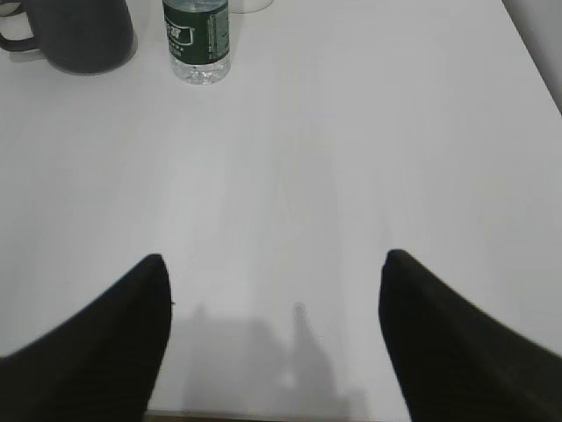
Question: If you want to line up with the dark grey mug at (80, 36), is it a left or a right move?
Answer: Left

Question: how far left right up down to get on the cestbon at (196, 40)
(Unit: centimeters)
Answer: Left by 6 cm / up by 4 cm

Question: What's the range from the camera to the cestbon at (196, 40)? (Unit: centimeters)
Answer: Around 37 cm

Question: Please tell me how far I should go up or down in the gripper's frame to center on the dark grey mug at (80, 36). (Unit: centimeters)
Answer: Up by 4 cm

